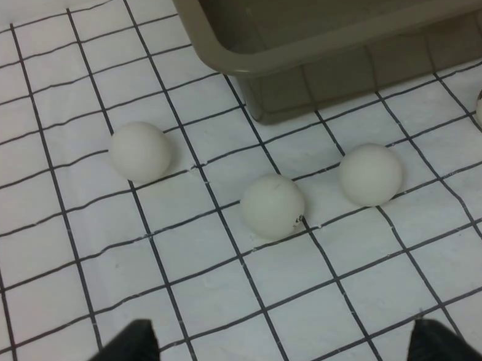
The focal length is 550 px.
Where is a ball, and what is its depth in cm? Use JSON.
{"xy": [370, 166], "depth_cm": 34.3}
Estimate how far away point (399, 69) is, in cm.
39.4
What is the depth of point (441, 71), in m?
0.424
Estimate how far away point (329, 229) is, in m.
0.358
